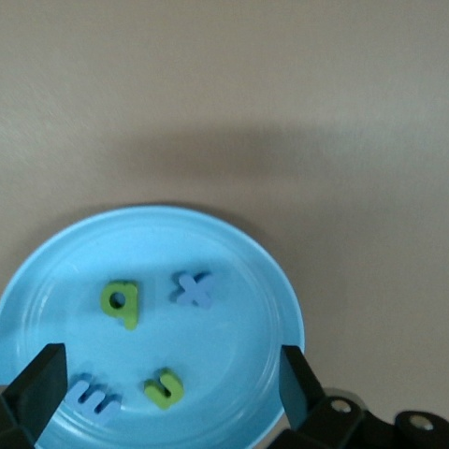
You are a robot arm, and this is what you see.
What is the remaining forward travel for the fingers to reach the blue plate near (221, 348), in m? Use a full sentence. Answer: For the fingertips to be even with the blue plate near (221, 348), the arm must advance 0.093 m.
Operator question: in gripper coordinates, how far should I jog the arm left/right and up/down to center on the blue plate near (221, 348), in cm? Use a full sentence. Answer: The alignment correction needed for the blue plate near (221, 348) in the gripper's frame is 2.8 cm to the right and 3.2 cm down.
